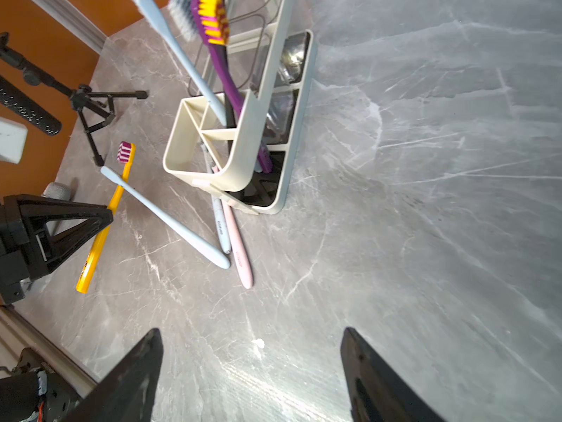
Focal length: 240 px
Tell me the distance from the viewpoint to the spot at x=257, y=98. 19.8 centimeters.
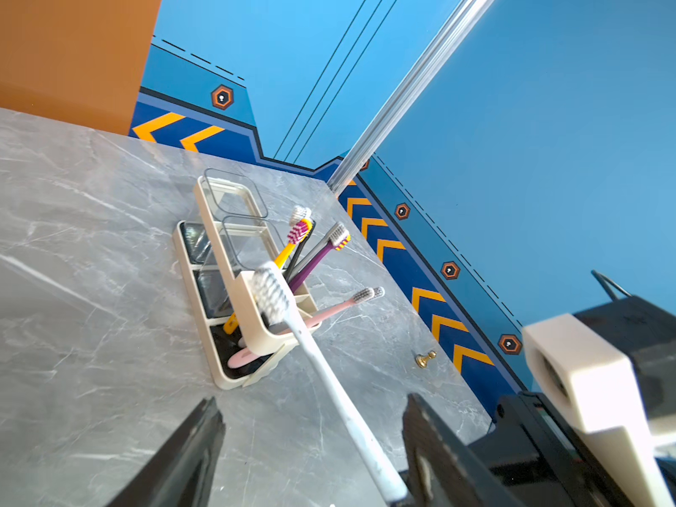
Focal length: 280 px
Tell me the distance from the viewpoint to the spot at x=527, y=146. 65.5 centimeters.
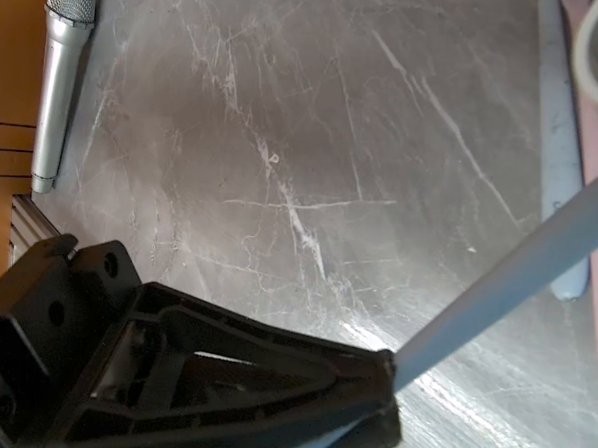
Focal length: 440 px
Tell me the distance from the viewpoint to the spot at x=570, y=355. 22.4 centimeters.
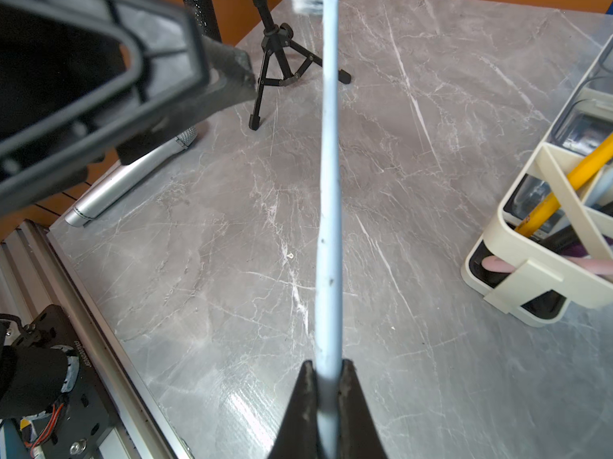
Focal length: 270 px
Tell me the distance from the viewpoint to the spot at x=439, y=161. 31.5 centimeters.
